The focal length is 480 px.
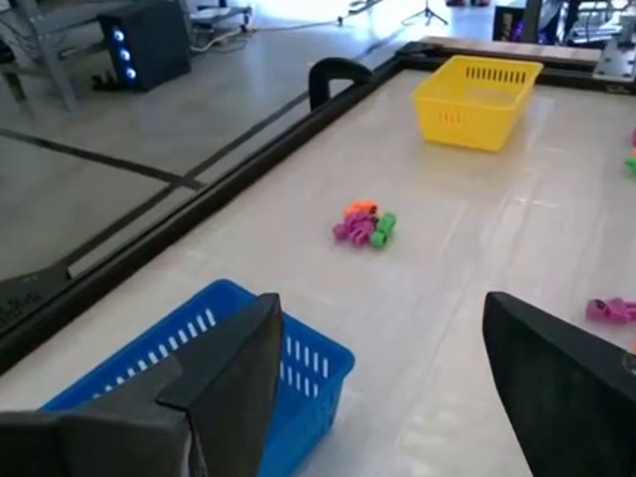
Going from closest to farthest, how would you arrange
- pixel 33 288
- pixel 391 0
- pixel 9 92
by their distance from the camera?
pixel 33 288
pixel 9 92
pixel 391 0

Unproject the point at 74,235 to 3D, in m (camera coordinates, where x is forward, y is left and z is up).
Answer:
(1.831, 0.913, 0.012)

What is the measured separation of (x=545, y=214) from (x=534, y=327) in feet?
1.31

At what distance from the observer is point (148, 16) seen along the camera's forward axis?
2938mm

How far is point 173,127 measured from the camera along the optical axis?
2561 mm

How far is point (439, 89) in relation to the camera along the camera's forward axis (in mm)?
604

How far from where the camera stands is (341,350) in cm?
26.7

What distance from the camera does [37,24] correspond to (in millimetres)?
2742

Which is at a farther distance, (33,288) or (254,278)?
(33,288)

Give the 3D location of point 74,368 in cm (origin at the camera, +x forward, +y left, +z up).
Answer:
(35.2, 17.5, -9.4)

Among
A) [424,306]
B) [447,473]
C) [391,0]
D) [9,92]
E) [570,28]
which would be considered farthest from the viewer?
[391,0]

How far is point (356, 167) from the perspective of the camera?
1.786ft

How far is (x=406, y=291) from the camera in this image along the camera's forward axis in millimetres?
380

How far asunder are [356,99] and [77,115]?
8.614 feet

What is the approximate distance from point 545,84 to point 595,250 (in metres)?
0.39

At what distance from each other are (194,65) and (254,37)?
2.161ft

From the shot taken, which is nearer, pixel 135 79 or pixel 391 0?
pixel 135 79

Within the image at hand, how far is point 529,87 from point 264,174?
32.9cm

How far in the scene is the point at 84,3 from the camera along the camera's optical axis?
298.4 cm

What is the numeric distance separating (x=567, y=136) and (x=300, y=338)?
1.467ft

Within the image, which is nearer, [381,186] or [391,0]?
[381,186]

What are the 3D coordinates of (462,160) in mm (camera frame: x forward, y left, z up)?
(536, -165, 89)

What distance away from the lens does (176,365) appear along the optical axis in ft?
0.24
